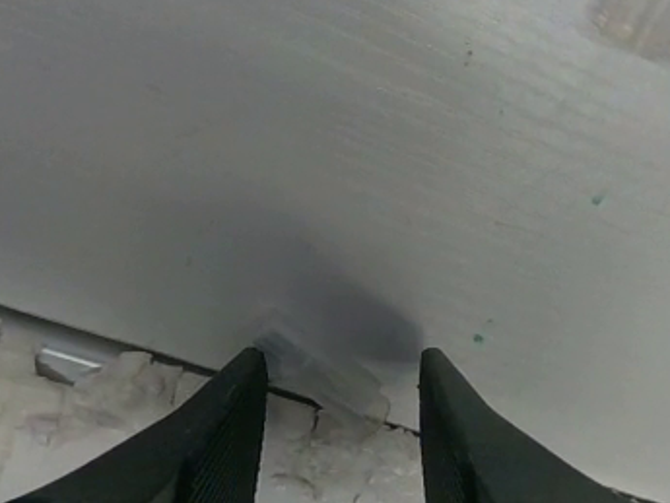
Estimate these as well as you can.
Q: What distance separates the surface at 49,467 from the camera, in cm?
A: 15.6 cm
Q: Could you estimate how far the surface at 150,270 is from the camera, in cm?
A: 13.9 cm
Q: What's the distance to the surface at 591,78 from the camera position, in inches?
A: 4.9 in
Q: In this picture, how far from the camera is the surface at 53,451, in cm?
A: 15.4 cm
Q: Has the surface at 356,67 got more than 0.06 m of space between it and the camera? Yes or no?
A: yes
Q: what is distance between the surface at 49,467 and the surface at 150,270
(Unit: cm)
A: 5.1 cm
